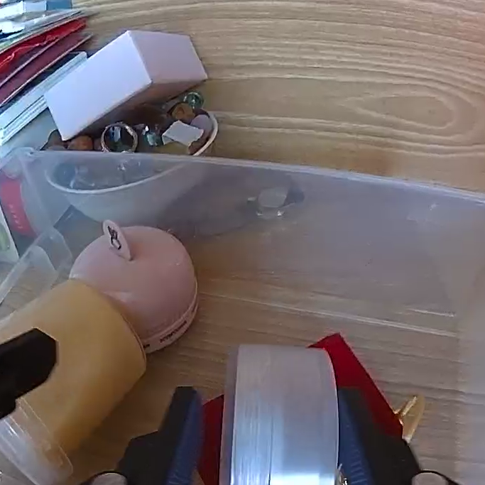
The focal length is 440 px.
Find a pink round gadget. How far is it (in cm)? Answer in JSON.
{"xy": [138, 265], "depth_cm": 18.6}
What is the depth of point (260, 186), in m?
0.187
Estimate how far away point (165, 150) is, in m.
0.231
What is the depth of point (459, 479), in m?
0.155
